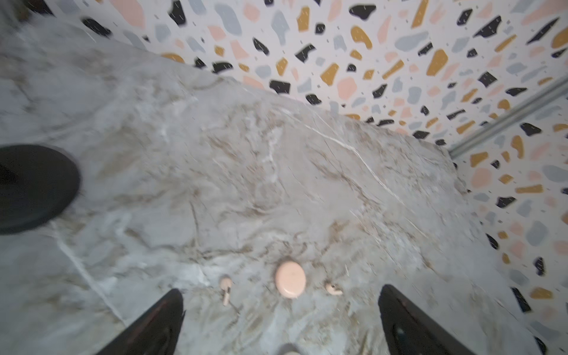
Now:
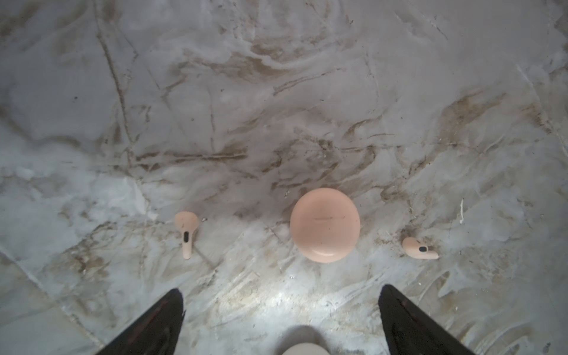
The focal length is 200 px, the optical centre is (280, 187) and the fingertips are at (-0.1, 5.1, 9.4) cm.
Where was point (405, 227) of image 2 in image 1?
[325, 280]
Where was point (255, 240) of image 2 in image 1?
[258, 292]
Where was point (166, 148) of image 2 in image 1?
[216, 248]
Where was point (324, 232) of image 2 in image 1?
[292, 281]
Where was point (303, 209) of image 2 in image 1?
[280, 271]
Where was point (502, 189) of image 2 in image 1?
[359, 258]
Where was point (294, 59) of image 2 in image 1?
[270, 209]
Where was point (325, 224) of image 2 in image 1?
[291, 276]
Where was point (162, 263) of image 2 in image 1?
[210, 311]
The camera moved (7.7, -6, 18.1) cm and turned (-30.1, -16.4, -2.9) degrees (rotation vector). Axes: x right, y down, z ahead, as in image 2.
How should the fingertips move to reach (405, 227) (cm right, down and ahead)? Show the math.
Match in image 1: (325, 280)
Lens distortion: small, but non-square pixels can throw off triangulation
Depth ≈ 16.1 cm
Right of the camera = (x - centre x) · depth / focal length = (405 - 280) · 16.1 / 200 = 10.1 cm
Down from the camera = (y - centre y) · depth / focal length = (227 - 187) · 16.1 / 200 = 3.2 cm
Offset = (right, down, depth) - fingertips = (10.1, 3.2, 16.1) - (-0.1, 5.1, 9.4) = (10.2, -1.9, 6.7) cm
If I closed now, would that point be between the fingertips? no
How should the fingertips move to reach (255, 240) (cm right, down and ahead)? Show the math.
Match in image 1: (258, 292)
Lens distortion: small, but non-square pixels can throw off triangulation
Depth ≈ 15.3 cm
Right of the camera ≈ -1.9 cm
Down from the camera ≈ 3.8 cm
Offset = (right, down, depth) - fingertips = (-1.9, 3.8, 15.3) - (-0.1, 5.1, 9.4) = (-1.8, -1.3, 5.9) cm
If I closed now, would that point be between the fingertips? no
